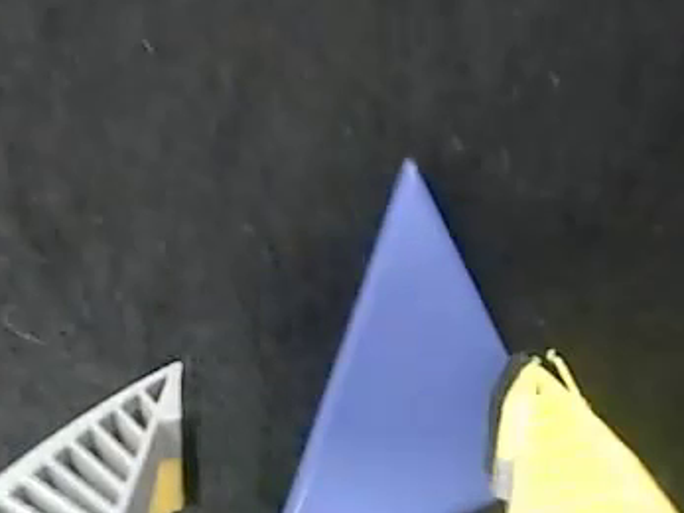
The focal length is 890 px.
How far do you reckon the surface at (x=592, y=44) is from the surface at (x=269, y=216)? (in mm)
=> Approx. 49 millimeters
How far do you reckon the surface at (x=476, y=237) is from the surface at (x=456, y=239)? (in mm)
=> Approx. 3 millimeters
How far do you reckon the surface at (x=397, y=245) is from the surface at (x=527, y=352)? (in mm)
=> Approx. 24 millimeters
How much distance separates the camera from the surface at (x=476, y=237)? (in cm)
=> Approx. 12.9 centimeters
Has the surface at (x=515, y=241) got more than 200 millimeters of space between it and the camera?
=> Nope
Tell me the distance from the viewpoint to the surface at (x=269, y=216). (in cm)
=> Approx. 13.1 centimeters
